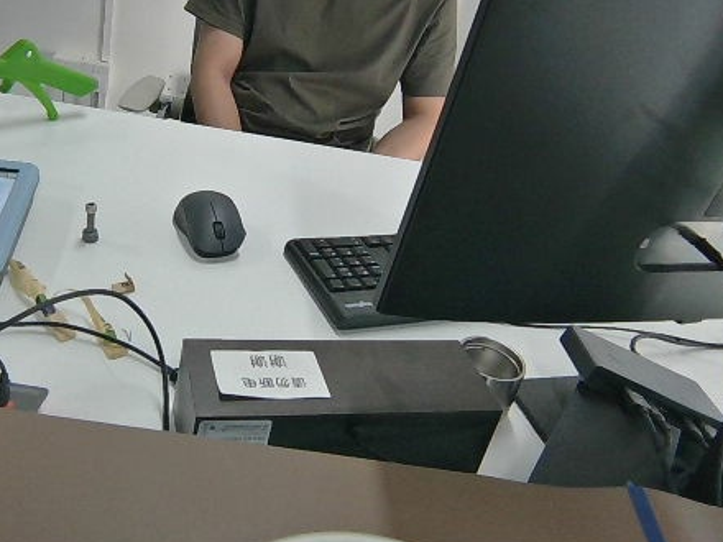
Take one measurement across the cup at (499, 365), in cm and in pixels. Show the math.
Actual span ≈ 5.5 cm
Edges: (481, 338), (517, 391)
Span in pixels = √((517 - 481)² + (391 - 338)²) = 64 px
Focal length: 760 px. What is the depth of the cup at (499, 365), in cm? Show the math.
Depth = focal length × actual span / span in pixels = 760 × 5.5 / 64 = 65.3 cm
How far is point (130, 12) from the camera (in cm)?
225.0
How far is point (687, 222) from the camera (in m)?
0.514
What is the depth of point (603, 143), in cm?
46.1
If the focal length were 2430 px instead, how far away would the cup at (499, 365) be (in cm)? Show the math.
Depth = focal length × actual span / span in pixels = 2430 × 5.5 / 64 = 208.8 cm
